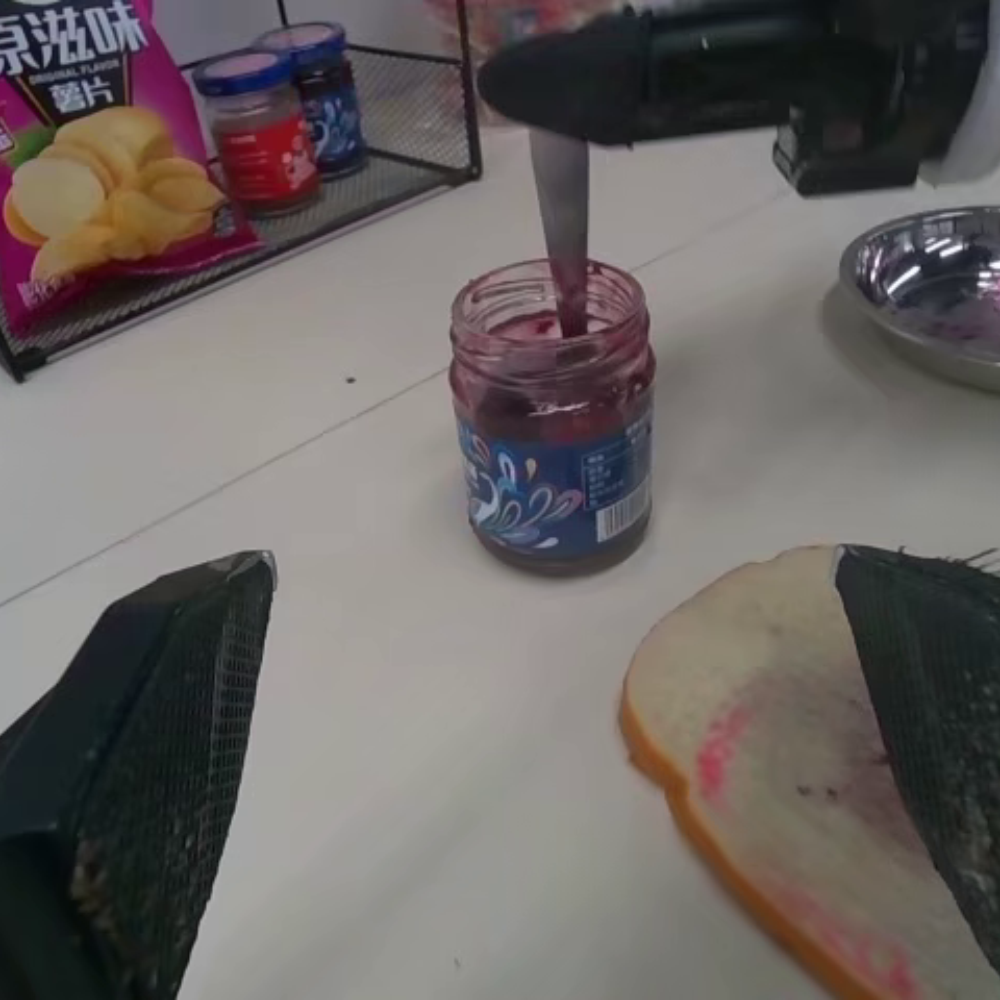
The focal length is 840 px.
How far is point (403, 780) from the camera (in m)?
0.21
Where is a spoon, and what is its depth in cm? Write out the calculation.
Location: (557, 232)
Endpoints: (559, 136), (559, 319)
Apparent span = 319 - 136 = 183 px
Actual span: about 4.9 cm
Distance from the camera = focal length * actual span / apparent span = 840 * 4.9 / 183 = 22.5 cm
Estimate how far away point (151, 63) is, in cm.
39.6
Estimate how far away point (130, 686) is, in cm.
6.7
